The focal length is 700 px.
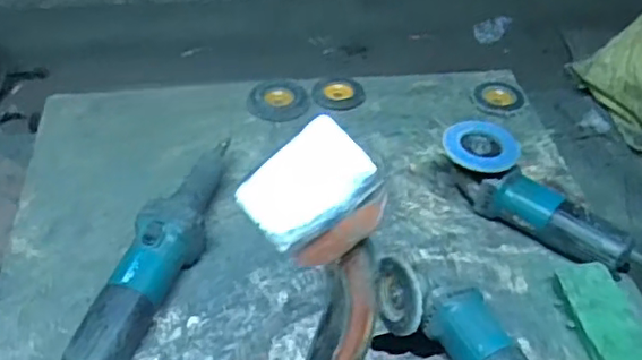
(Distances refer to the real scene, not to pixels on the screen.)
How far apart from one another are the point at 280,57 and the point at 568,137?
908mm

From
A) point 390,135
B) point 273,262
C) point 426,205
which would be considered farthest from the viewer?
point 390,135

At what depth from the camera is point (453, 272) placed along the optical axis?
879 mm

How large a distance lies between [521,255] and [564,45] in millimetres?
1416

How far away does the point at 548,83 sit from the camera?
183.9 centimetres

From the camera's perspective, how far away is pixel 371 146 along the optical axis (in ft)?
3.43

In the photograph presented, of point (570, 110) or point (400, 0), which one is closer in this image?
point (570, 110)

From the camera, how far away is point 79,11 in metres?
2.08

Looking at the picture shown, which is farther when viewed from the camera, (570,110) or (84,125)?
(570,110)

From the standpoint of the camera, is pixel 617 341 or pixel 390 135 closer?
pixel 617 341

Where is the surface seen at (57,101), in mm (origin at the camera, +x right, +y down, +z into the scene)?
(-404, -121, 1077)

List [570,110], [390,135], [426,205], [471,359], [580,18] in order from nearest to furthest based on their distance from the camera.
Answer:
[471,359] → [426,205] → [390,135] → [570,110] → [580,18]

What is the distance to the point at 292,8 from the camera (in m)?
2.26

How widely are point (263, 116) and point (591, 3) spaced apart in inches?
63.12

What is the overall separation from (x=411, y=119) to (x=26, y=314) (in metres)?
0.60

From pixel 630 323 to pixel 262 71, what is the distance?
1.52 metres

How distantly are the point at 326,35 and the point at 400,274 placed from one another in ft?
4.75

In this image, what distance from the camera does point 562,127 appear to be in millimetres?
1599

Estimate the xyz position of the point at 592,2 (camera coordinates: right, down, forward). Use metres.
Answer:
(0.878, -0.572, 2.258)

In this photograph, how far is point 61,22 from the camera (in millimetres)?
2070

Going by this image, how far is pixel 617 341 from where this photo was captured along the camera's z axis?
2.462 ft

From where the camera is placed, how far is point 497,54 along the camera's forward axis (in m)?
2.17

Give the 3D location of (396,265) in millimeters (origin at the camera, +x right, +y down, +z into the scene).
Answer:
(85, 96, 788)
